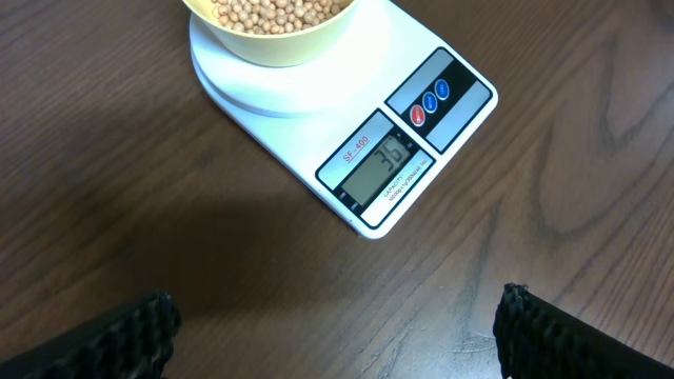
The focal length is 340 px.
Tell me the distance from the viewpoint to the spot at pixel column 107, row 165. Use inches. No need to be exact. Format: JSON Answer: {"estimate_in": 10}
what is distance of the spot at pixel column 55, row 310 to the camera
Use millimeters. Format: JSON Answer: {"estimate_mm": 216}
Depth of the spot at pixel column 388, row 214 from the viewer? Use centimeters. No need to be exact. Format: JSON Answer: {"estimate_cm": 23}
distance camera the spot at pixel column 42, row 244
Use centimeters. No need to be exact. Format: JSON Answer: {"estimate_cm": 23}
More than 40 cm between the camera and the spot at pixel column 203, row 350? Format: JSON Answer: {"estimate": false}
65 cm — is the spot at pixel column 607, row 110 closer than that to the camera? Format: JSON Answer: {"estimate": true}
